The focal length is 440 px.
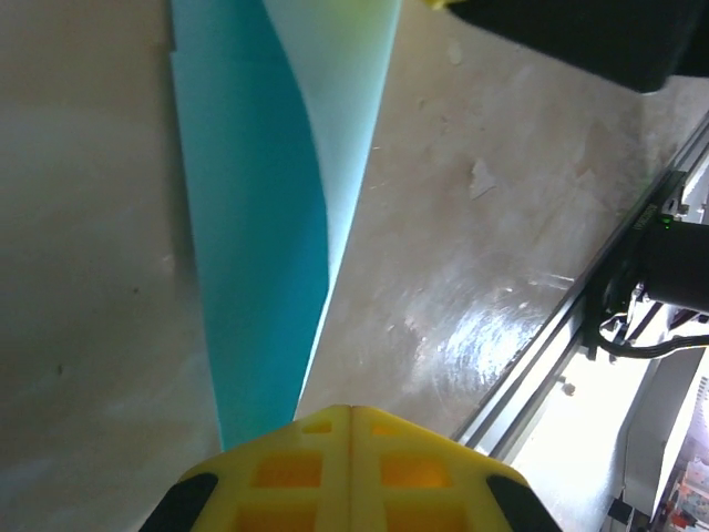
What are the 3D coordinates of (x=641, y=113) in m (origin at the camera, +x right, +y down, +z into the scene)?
(0.182, -0.097, 0.267)

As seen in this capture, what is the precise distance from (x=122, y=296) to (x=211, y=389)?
1.13 inches

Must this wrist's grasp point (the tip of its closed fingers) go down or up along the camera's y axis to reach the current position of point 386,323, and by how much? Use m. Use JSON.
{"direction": "up", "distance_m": 0.019}

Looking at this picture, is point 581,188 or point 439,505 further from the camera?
point 581,188

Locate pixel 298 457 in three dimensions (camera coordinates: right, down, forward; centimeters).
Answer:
(-0.8, 3.1, 7.2)

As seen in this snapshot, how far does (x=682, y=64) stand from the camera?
2.77 inches

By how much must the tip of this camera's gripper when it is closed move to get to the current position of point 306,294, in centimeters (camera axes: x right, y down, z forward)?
(-1.0, -2.9, 0.8)

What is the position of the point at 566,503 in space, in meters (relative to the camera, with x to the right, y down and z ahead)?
(0.202, 0.216, 0.398)

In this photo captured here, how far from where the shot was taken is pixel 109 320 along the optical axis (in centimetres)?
7.3

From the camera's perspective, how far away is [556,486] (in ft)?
1.143

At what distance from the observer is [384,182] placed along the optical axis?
0.372 ft

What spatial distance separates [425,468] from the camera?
7.2 cm

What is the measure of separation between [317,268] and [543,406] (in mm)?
227

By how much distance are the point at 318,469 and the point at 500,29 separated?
0.075m

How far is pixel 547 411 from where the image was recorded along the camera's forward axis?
0.907 ft

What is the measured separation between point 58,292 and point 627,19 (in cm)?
9.4

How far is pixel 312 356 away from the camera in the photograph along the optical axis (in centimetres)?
11.0

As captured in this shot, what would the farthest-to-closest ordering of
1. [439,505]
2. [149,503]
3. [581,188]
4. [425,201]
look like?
[581,188], [425,201], [149,503], [439,505]

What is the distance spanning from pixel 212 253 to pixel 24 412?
0.039 metres

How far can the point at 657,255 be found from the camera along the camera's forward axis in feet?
1.004

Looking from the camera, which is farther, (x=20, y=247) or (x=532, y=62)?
(x=532, y=62)

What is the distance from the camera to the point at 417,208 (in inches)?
4.97

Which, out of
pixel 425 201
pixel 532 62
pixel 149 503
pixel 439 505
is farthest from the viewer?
pixel 532 62

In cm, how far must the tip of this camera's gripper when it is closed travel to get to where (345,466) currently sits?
2.7

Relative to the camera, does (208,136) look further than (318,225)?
No

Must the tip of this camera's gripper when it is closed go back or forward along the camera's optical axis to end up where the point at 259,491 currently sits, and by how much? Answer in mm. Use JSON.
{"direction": "back", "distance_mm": 33}

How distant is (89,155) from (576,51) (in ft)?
0.249
